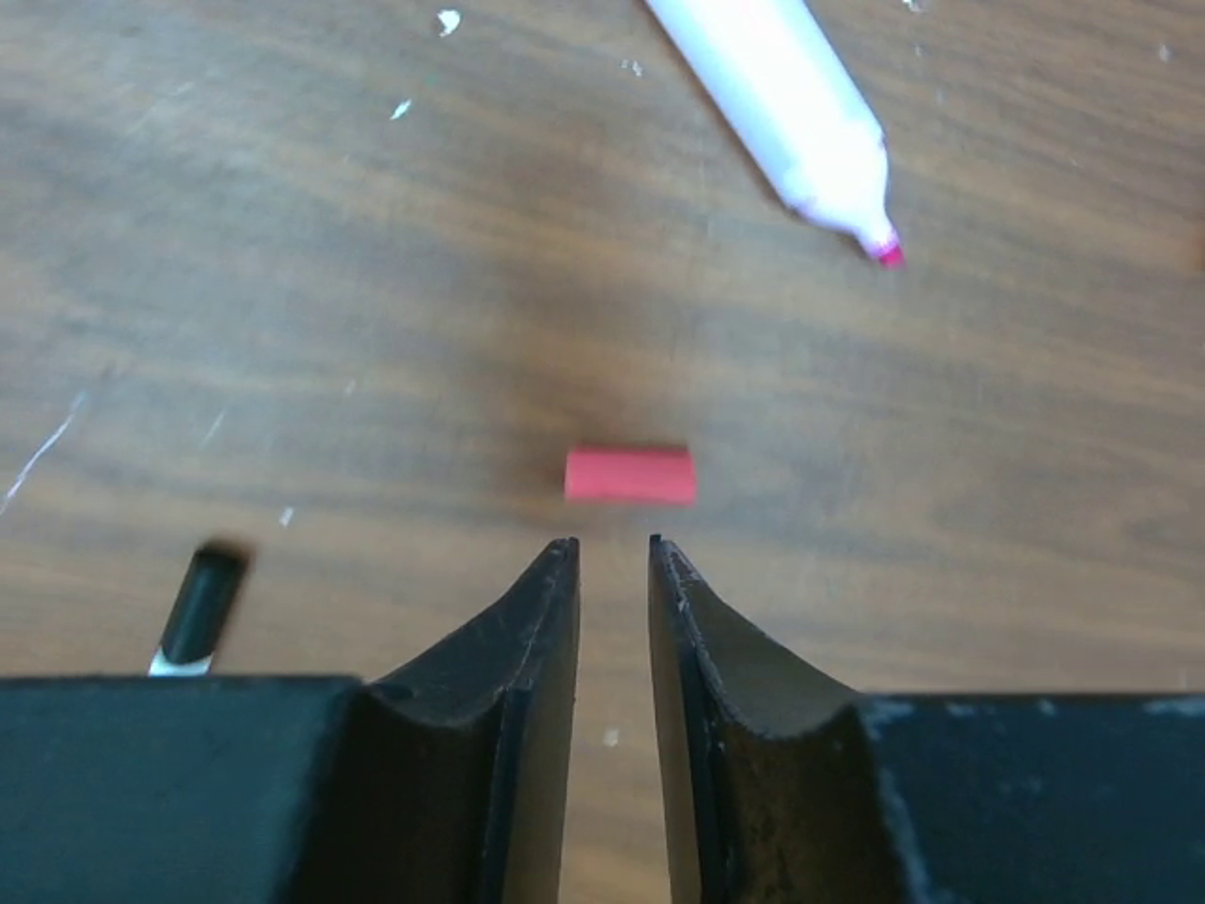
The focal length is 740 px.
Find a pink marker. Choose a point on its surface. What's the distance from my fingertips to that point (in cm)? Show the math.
Where the fingertips would meet: at (610, 553), depth ≈ 14.9 cm
Pink marker: at (759, 55), depth ≈ 14.1 cm
Forward = object depth - fingertip depth = 14.1 - 14.9 = -0.8 cm
Right of the fingertips ≈ 2.9 cm
Down from the fingertips ≈ -9.6 cm
Total distance = √(forward² + right² + down²) = √((-0.8)² + 2.9² + (-9.6)²) = 10.1 cm
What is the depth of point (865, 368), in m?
0.177
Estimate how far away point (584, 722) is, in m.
0.207
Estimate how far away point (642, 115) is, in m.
0.155
